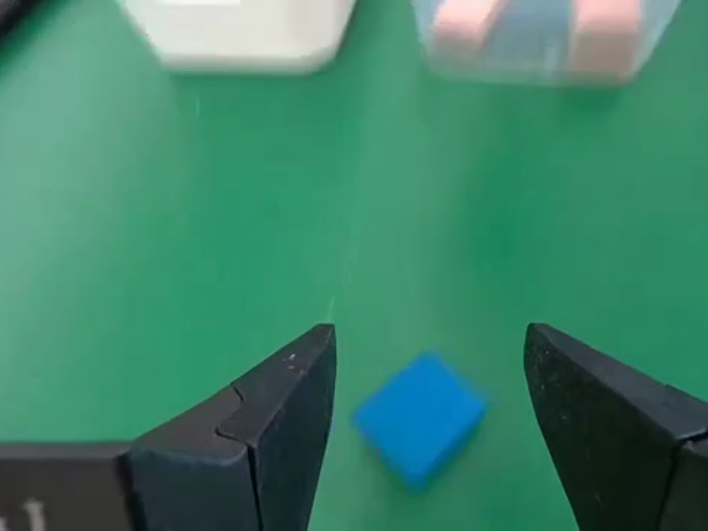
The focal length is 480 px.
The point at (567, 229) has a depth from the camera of 20.7 cm.
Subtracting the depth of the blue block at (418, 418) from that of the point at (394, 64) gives 12.8 cm.
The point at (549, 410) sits 9.0 cm from the camera.
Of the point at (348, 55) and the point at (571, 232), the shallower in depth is the point at (571, 232).
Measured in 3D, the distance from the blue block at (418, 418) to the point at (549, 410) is 7.3 cm.
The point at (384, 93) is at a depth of 27.3 cm.
